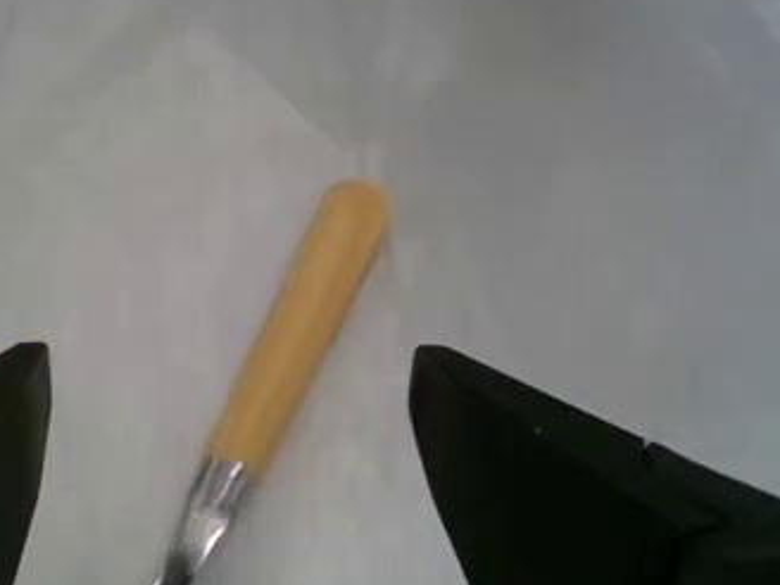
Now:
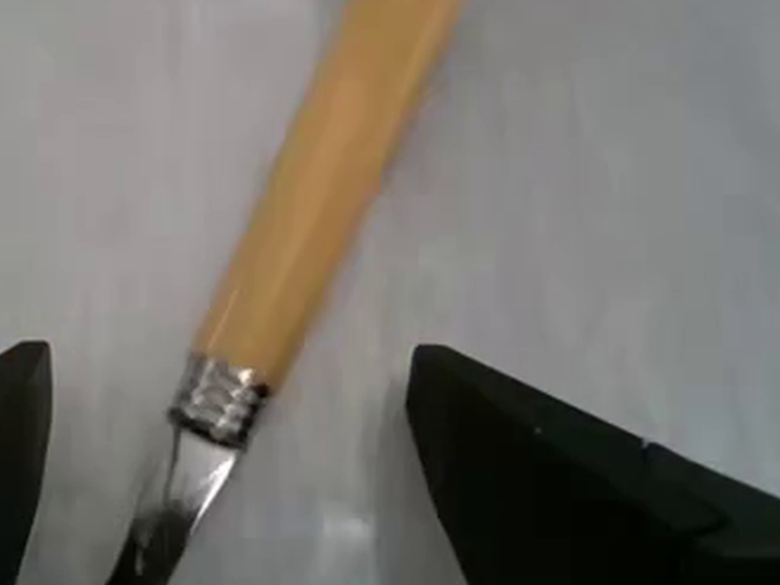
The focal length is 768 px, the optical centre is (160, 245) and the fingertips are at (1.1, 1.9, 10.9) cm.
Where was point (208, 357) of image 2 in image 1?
[212, 459]
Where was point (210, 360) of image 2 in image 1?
[214, 460]
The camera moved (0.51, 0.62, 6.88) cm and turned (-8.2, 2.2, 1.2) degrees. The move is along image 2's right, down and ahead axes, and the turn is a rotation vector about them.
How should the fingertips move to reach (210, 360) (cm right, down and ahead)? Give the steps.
In image 1: (214, 460)
Lens distortion: too large to triangulate
Depth by eye ≈ 10.8 cm
Right of the camera = (x − centre x) × depth ÷ focal length = (210 − 160) × 10.8 ÷ 768 = 0.7 cm
Down from the camera = (y − centre y) × depth ÷ focal length = (360 − 245) × 10.8 ÷ 768 = 1.6 cm
From the fingertips = (right, down, depth) − fingertips = (0.7, 1.6, 10.8) − (1.1, 1.9, 10.9) = (-0.4, -0.3, -0.1) cm
Is that point where the fingertips would close? yes
